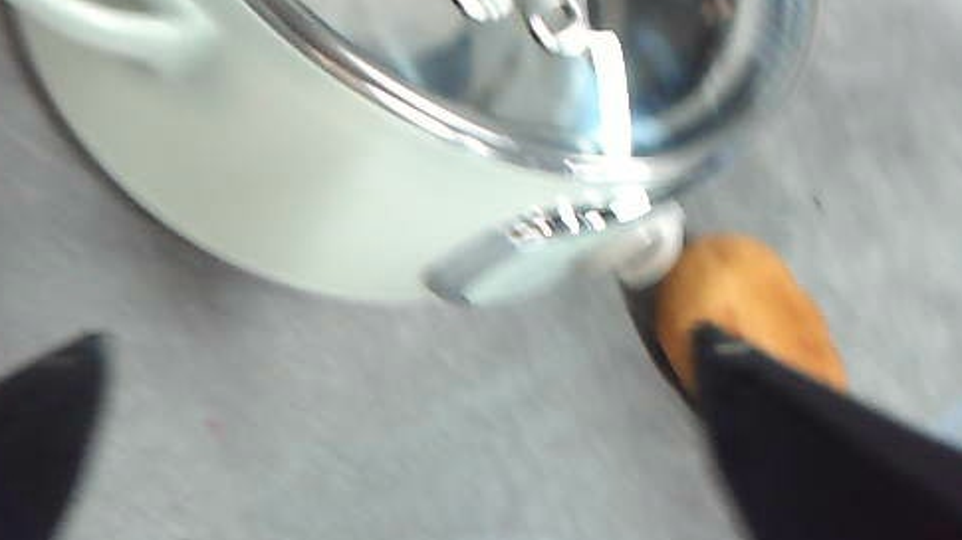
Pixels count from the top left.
Operator: From the jaws, how far left or right is the orange-brown potato at 730,282? [m]
Robot: Lining my fingers up with the orange-brown potato at 730,282 takes a sideways move of 0.14 m right.
Operator: Tell me the distance from the viewpoint to the orange-brown potato at 730,282. [m]
Robot: Judging by eye, the orange-brown potato at 730,282 is 0.38 m from the camera.
